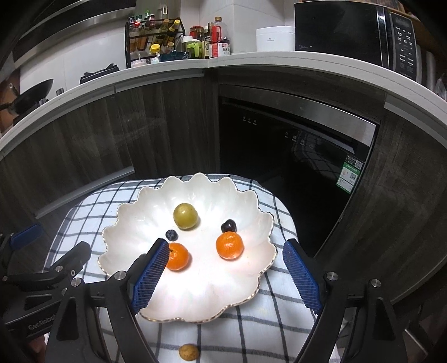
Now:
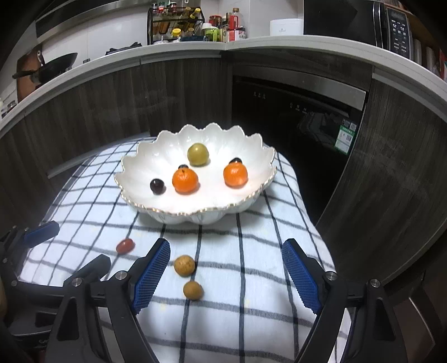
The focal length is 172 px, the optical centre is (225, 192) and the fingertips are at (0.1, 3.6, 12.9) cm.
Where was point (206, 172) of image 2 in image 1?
[197, 239]
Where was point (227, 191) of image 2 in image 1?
[222, 265]
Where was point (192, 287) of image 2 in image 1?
out of view
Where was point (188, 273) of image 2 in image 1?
[193, 360]
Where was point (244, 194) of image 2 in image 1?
[240, 270]
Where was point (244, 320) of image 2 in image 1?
out of view
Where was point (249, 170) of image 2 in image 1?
[245, 237]
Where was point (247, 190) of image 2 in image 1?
[243, 262]
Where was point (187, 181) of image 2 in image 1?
[178, 259]
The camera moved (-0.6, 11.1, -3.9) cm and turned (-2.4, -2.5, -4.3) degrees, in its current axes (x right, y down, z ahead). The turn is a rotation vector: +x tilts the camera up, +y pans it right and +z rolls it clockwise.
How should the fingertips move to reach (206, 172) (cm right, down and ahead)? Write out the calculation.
Same point in image 1: (197, 239)
Lens distortion: small
Corrected for the turn = (197, 239) rotated by (2.4, 2.5, 4.3) degrees = (202, 229)
Disparity in y = 229 − 172 = 57 px
Pixels from centre = 229 − 192 = 37 px
Depth = (focal length × move down − pixels from centre × move ahead) / disparity = (172 × 11.1 − 37 × (-3.9)) / 57 = (1909.2 − (-144.3)) / 57 = 2053.5 / 57 = 36.0 cm
Right of the camera = (x − centre x) × depth / focal length = (206 − 225) × 36.0 / 172 = -4.0 cm
Down from the camera = (y − centre y) × depth / focal length = (172 − 192) × 36.0 / 172 = -4.2 cm
From the fingertips = (right, down, depth) − fingertips = (-4.0, -4.2, 36.0) − (0.1, 3.6, 12.9) = (-4.1, -7.8, 23.1) cm
Between the fingers? no
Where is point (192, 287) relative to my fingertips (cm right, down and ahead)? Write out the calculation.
Same point in image 1: out of view, so can't triangulate
Depth ≈ 16.9 cm
Right of the camera ≈ -3.7 cm
Down from the camera ≈ 10.6 cm
From the fingertips = (right, down, depth) − fingertips = (-3.7, 10.6, 16.9) − (0.1, 3.6, 12.9) = (-3.8, 7.0, 4.0) cm
Between the fingers? no
